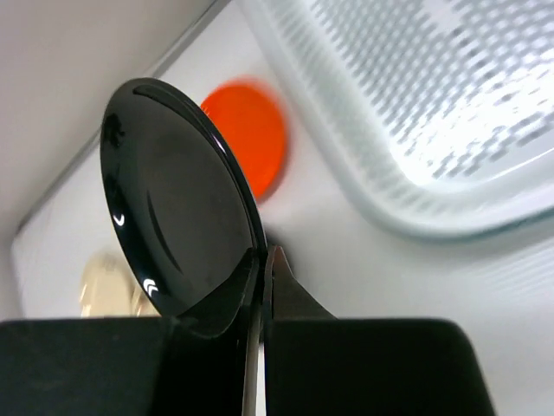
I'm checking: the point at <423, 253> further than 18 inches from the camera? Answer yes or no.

No.

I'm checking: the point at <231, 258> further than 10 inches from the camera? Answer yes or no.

No.

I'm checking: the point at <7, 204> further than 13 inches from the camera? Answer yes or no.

Yes.

